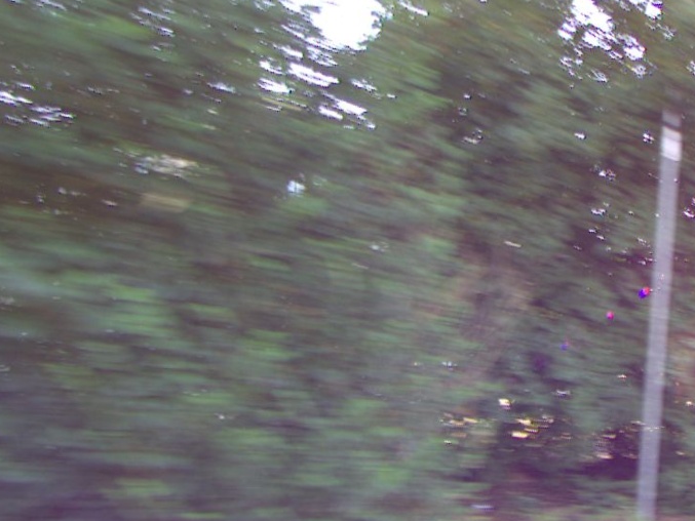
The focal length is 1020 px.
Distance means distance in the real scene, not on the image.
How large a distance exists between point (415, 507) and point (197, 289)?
1683 mm

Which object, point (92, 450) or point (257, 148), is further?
point (257, 148)

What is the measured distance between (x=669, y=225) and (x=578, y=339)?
1084 mm

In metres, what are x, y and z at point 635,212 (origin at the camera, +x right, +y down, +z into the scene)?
(2.16, -0.35, 7.53)

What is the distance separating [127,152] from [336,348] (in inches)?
55.1

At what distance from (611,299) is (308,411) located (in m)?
5.05

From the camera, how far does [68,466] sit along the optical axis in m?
4.78

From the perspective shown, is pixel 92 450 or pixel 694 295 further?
pixel 694 295

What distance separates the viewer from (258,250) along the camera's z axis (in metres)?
4.63

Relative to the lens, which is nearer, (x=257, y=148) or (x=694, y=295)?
(x=257, y=148)

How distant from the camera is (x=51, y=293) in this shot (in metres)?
4.37

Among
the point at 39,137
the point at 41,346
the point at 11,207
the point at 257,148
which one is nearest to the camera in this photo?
the point at 41,346

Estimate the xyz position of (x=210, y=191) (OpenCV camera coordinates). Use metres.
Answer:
(-0.65, -0.31, 5.19)

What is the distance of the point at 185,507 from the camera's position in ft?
15.4

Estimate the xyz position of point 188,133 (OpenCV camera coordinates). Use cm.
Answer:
(-68, -52, 466)

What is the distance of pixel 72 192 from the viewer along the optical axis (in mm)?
4892

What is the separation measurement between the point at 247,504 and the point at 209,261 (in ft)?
3.84

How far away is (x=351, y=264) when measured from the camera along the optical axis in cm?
572

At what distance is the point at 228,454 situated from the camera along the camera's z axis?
5.01 metres

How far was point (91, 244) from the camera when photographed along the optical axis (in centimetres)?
481

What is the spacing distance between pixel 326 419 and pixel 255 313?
62 centimetres

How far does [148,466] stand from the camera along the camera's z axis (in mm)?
4672

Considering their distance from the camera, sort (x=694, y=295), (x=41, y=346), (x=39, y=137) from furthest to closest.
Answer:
(x=694, y=295) > (x=39, y=137) > (x=41, y=346)
